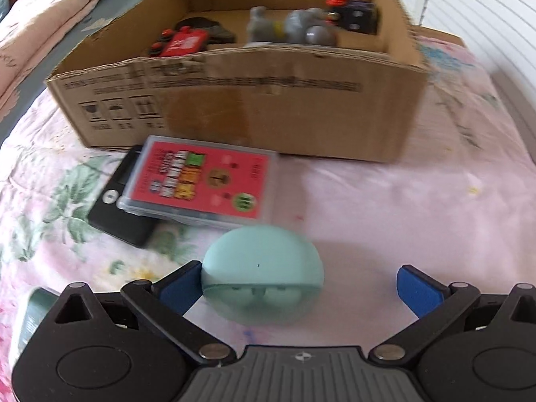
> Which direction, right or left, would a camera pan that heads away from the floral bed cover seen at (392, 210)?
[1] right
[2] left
2
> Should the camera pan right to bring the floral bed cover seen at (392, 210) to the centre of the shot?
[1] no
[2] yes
2
